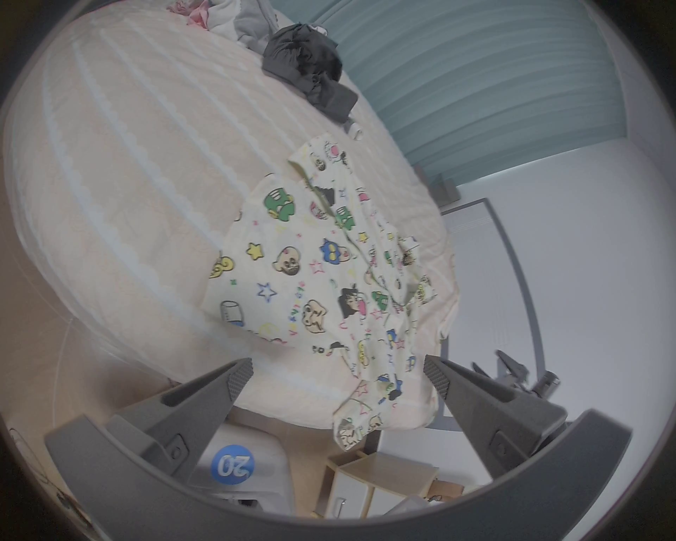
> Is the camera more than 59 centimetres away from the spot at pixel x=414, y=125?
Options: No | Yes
Yes
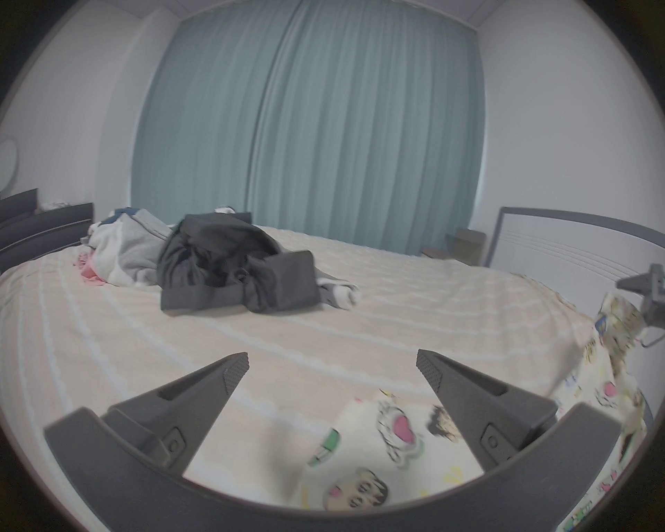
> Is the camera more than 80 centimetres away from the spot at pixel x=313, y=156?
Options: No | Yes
Yes
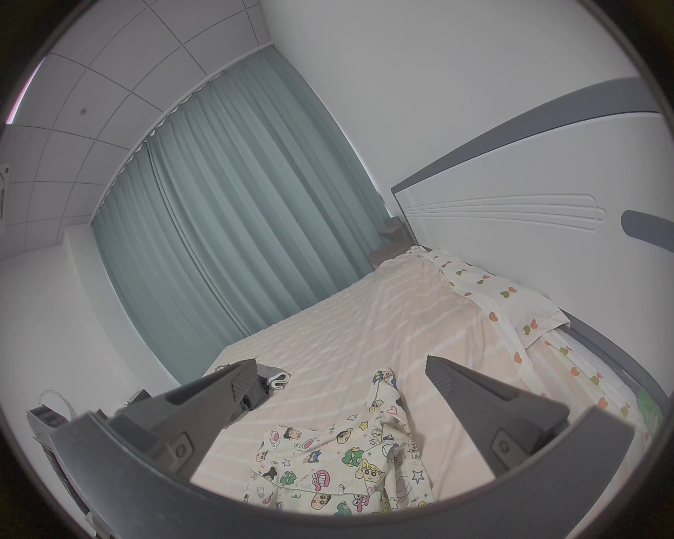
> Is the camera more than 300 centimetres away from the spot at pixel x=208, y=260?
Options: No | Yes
No
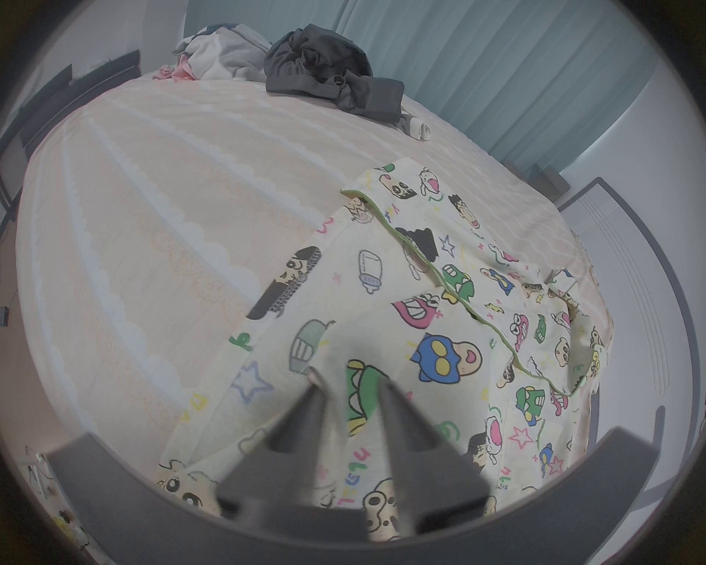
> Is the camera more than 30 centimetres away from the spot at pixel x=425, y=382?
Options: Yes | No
No
